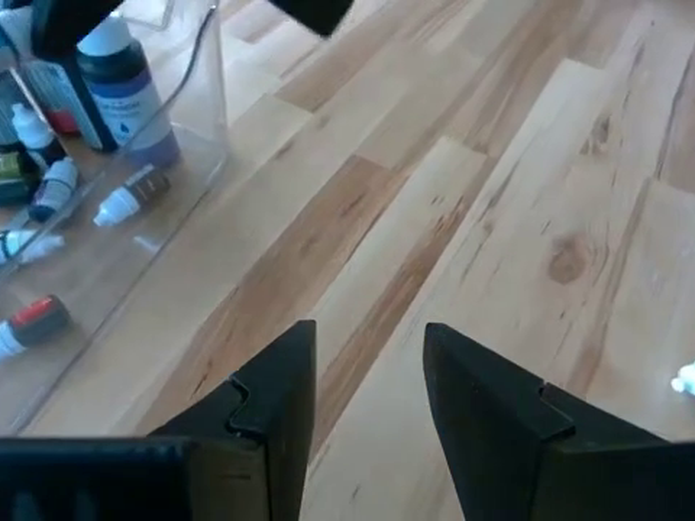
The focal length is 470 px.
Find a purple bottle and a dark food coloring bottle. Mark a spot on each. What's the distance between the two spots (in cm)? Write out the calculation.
Purple bottle: at (110, 55), depth ~ 23.7 cm
Dark food coloring bottle: at (39, 320), depth ~ 24.2 cm
Gap across the image ~ 14.1 cm
Depth gap = 24.2 - 23.7 = 0.5 cm
Total distance = sqrt(gap across the image**2 + depth gap**2) = sqrt(14.1**2 + 0.5**2) = 14.1 cm
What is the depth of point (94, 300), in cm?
26.2
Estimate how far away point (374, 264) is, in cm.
28.1
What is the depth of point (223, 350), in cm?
24.8
